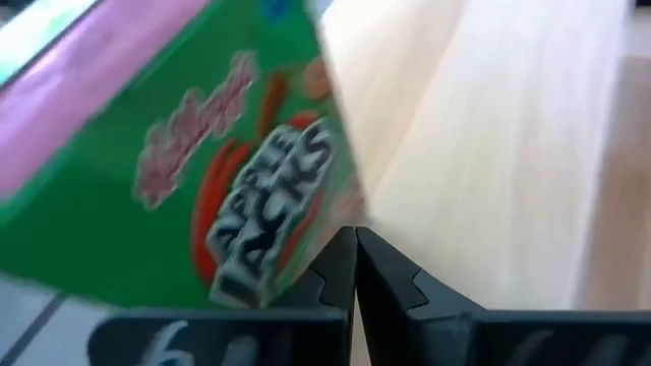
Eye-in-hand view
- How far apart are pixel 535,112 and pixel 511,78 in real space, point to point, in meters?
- 0.027 meters
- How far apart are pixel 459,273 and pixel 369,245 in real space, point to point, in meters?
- 0.066 meters
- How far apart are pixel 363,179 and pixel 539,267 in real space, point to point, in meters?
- 0.085 meters
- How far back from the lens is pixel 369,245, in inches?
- 3.5 inches
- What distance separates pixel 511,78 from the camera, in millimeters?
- 181 millimeters
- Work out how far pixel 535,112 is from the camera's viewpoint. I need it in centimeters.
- 16.6 centimeters
